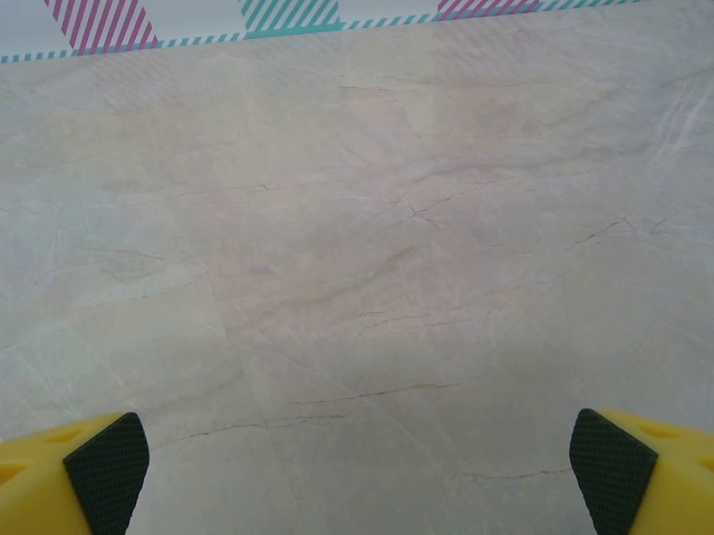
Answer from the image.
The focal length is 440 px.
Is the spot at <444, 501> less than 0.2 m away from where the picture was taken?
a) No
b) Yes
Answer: b
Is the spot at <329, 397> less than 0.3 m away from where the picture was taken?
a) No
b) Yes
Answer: b
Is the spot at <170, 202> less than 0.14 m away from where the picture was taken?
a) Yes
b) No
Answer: b
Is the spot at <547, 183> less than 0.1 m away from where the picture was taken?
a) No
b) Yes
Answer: a
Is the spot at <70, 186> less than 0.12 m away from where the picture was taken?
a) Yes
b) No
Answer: b
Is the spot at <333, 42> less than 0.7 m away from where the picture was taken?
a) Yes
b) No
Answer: a
